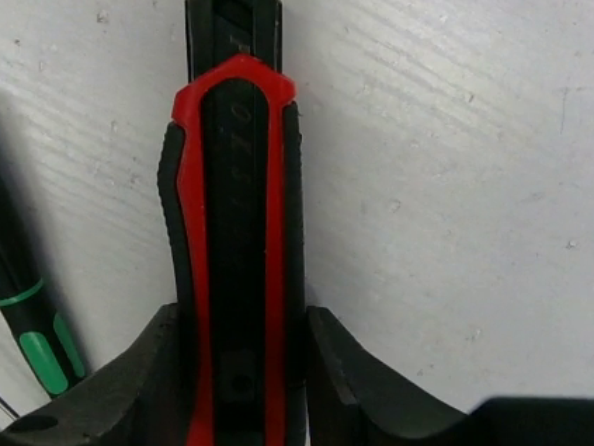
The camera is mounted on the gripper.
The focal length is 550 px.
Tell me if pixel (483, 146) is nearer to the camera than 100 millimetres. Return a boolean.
false

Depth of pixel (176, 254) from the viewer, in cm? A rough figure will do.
12 centimetres

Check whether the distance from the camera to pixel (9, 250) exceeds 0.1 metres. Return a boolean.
true

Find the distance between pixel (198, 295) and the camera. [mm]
123 millimetres

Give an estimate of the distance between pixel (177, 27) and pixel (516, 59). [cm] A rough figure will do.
8 centimetres

